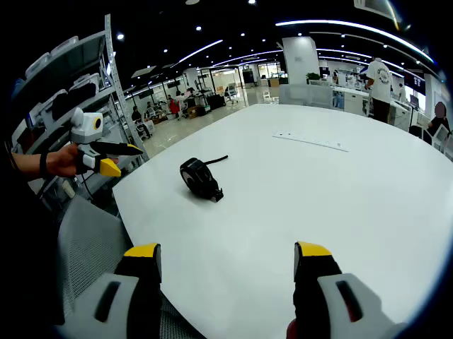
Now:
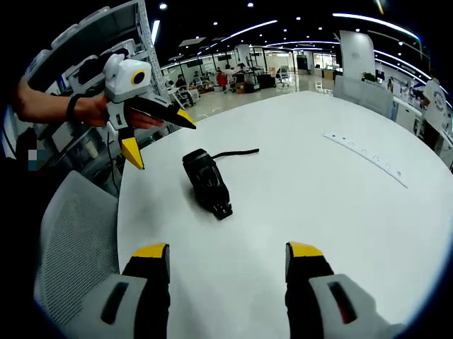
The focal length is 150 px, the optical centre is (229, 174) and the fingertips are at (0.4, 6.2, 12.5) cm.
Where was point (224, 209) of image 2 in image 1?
[217, 193]
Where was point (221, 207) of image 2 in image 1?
[215, 193]
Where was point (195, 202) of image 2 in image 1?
[193, 197]
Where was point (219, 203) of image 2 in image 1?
[213, 191]
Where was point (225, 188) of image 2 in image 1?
[215, 182]
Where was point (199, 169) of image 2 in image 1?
[196, 168]
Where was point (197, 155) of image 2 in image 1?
[191, 161]
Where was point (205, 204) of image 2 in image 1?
[203, 194]
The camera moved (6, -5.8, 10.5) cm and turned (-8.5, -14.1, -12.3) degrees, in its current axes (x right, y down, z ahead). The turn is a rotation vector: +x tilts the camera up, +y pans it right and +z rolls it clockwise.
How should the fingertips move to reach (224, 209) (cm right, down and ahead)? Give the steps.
In image 1: (217, 193)
Lens distortion: small
Without the rotation = (217, 193) rotated by (8.5, 14.1, 12.3) degrees = (253, 172)
Parallax in y = 172 − 209 = -37 px
Pixels from centre = 172 − 174 = -2 px
Depth = (focal length × move down − pixels from centre × move ahead) ÷ parallax = (150 × (-5.8) − (-2) × 10.5) ÷ (-37) = (-870 − (-21)) ÷ (-37) = -849 ÷ (-37) = 22.9 cm
Right of the camera ≈ -0.8 cm
Down from the camera ≈ 5.5 cm
Offset = (right, down, depth) − fingertips = (-0.8, 5.5, 22.9) − (0.4, 6.2, 12.5) = (-1.2, -0.7, 10.4) cm
If I closed now, would that point be between the fingertips? no
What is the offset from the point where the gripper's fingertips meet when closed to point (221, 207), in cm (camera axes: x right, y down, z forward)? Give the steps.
In image 1: (215, 193)
Lens distortion: small
Without the rotation = (215, 193) rotated by (8.5, 14.1, 12.3) degrees = (251, 171)
Parallax in y = 171 − 207 = -36 px
Pixels from centre = 171 − 174 = -3 px
Depth = (focal length × move down − pixels from centre × move ahead) ÷ parallax = (150 × (-5.8) − (-3) × 10.5) ÷ (-36) = (-870 − (-31.5)) ÷ (-36) = -838.5 ÷ (-36) = 23.3 cm
Right of the camera ≈ -1.2 cm
Down from the camera ≈ 5.4 cm
Offset = (right, down, depth) − fingertips = (-1.2, 5.4, 23.3) − (0.4, 6.2, 12.5) = (-1.6, -0.8, 10.8) cm
If I closed now, would that point be between the fingertips? no
